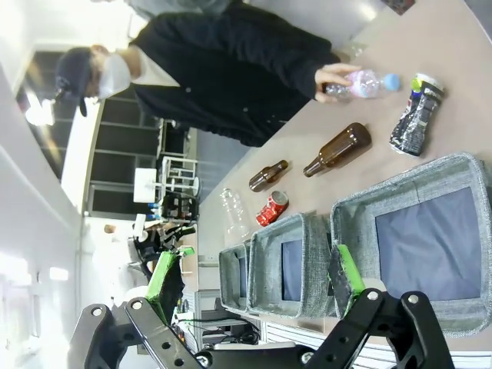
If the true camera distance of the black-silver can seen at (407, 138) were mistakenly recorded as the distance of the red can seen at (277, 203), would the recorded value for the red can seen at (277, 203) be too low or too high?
Too low
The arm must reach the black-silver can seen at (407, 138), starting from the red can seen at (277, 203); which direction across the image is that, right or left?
Right
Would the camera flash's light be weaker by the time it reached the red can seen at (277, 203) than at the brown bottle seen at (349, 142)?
Yes
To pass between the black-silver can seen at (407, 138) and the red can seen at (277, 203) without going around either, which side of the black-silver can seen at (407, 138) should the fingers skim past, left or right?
Left
